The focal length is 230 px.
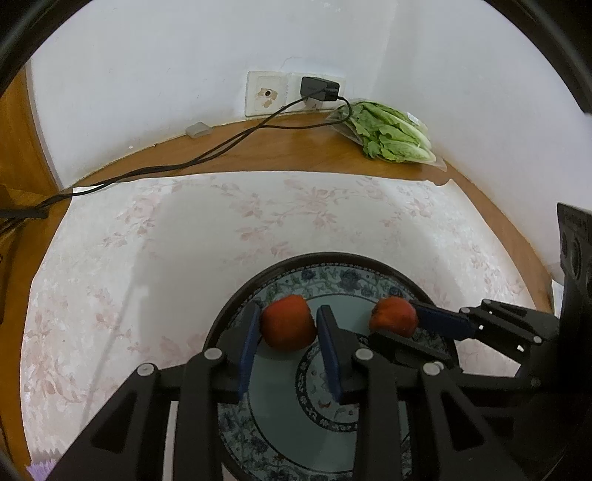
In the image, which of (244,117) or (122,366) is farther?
(244,117)

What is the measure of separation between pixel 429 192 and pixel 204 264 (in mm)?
328

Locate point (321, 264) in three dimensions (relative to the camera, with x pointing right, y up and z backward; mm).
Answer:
(25, -8, -160)

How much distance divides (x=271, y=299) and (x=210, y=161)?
0.20m

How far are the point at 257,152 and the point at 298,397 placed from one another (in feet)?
0.93

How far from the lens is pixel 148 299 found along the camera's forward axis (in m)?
0.14

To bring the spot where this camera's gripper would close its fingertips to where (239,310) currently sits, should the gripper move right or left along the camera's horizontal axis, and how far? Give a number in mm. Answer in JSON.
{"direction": "left", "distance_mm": 28}

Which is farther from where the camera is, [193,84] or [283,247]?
[193,84]

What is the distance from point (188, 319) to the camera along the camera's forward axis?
135 mm

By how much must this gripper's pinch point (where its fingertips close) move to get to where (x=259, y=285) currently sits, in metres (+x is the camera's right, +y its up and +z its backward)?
(-0.016, 0.015, -0.009)

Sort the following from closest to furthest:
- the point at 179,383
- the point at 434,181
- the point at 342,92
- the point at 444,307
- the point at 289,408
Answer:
1. the point at 179,383
2. the point at 289,408
3. the point at 444,307
4. the point at 434,181
5. the point at 342,92

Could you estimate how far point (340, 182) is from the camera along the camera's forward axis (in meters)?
0.26

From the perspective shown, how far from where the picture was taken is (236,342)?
0.283ft

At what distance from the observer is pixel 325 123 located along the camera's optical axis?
1.021 ft

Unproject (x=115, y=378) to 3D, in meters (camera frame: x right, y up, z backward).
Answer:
(-0.109, -0.080, -0.097)

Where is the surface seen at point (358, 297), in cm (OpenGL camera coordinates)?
(5.3, -3.3, -15.8)

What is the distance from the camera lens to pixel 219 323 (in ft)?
0.39

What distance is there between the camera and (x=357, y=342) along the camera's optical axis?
0.09 m

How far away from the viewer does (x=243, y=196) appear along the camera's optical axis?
0.22 meters

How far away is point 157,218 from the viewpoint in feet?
0.61

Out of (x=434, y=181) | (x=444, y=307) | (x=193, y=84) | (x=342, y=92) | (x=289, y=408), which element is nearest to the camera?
(x=289, y=408)

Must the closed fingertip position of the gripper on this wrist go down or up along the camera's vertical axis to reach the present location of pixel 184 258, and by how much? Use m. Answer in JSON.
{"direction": "up", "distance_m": 0.031}

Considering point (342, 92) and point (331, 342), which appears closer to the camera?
point (331, 342)

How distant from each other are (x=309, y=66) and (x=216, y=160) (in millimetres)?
300

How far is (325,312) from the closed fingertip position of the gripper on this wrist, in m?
0.03

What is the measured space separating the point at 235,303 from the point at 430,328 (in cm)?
13.3

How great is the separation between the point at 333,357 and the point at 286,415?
0.06 metres
